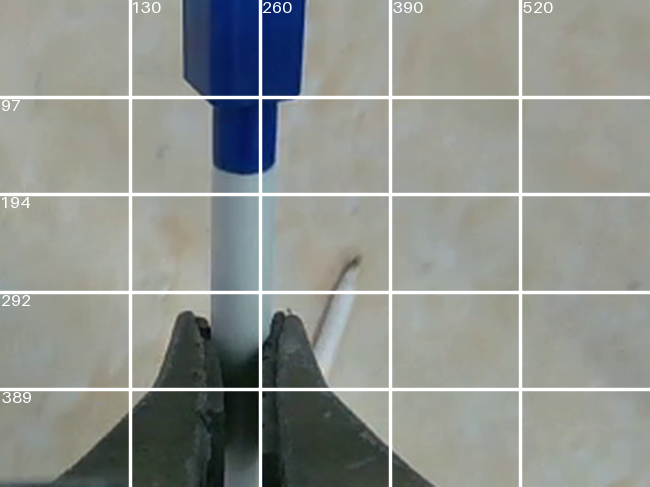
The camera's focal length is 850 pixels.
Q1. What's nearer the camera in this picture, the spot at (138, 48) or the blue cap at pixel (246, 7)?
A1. The blue cap at pixel (246, 7) is in front.

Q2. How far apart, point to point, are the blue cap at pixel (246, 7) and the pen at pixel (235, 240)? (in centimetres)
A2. I get 3 cm.

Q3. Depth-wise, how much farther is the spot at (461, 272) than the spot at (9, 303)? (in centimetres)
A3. Looks like 8 cm.

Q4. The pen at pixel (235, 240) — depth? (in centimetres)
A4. Roughly 12 cm.

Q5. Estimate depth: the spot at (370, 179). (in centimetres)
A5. The depth is 41 cm.

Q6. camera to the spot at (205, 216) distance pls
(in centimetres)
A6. Roughly 37 cm from the viewpoint.

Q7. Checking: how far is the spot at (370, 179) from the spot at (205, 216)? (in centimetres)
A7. The distance is about 8 cm.

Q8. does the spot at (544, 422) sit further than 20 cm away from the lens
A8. yes

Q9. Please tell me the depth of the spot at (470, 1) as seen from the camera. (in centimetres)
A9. 46 cm from the camera.

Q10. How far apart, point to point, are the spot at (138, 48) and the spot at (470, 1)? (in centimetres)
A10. Best guess: 19 cm.

